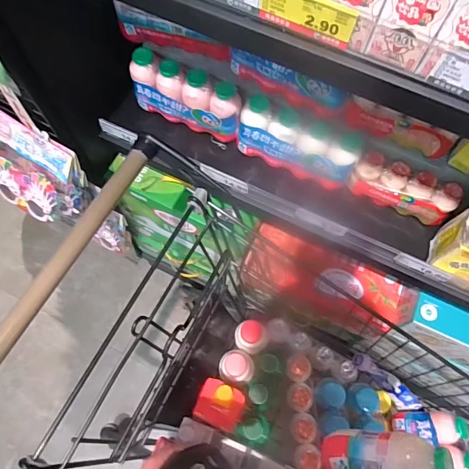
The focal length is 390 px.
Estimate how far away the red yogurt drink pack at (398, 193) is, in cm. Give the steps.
Edges: (353, 168), (456, 208)
Physical span ≈ 18.9 cm
Span in pixels = √((456 − 353)² + (208 − 168)²) = 110 px
Depth = focal length × physical span / span in pixels = 390 × 18.9 / 110 = 67.0 cm
